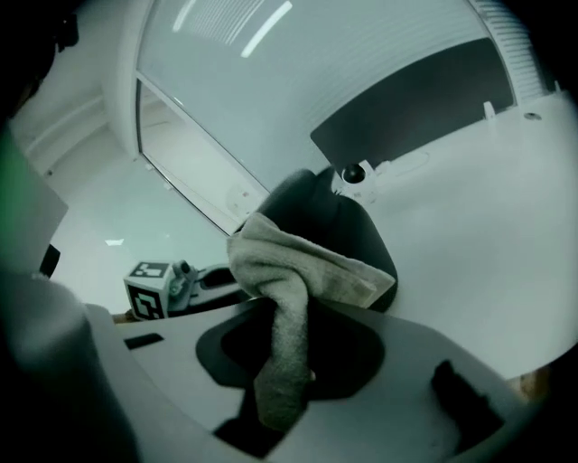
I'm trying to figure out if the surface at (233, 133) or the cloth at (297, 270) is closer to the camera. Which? The cloth at (297, 270)
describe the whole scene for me A wide fisheye view with dark corners shows a light, fuzzy cloth bunched over dark gripper parts in the center. To the left is a cube with black-and-white square marker patterns, and a pale tabletop fills the right side. Behind are large glass-like panels with light reflections and a dark grey panel near the table's edge.
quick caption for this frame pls A fisheye wrist-camera view shows a light, towel-like cloth draped over dark gripper parts, with a pale surface and glass-like panels around it.
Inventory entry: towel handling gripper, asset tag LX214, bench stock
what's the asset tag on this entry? LX214
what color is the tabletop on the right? white or pale grey
